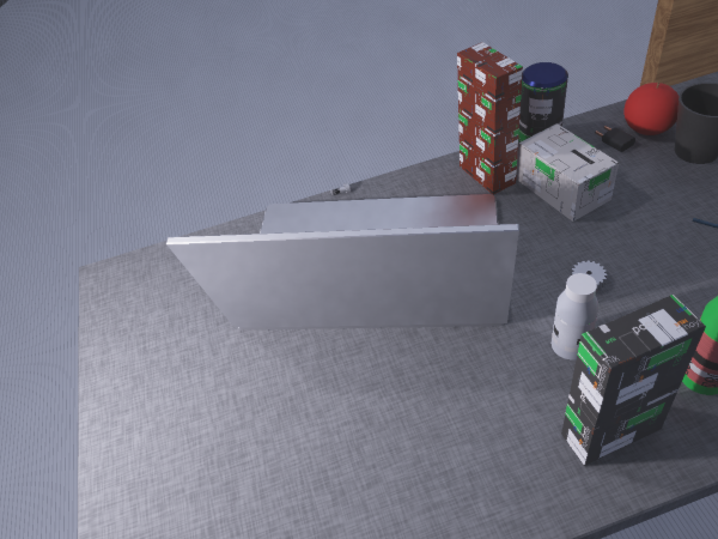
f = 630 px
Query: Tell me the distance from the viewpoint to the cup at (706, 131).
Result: 86 centimeters
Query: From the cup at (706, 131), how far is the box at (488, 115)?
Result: 31 centimeters
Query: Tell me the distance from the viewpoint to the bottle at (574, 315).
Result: 67 centimeters
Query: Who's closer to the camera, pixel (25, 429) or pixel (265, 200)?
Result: pixel (25, 429)
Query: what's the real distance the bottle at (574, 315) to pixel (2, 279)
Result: 231 centimeters
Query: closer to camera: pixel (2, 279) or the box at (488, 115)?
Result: the box at (488, 115)
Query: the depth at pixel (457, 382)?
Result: 72 centimeters
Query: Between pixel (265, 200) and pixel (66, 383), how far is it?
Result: 96 centimeters
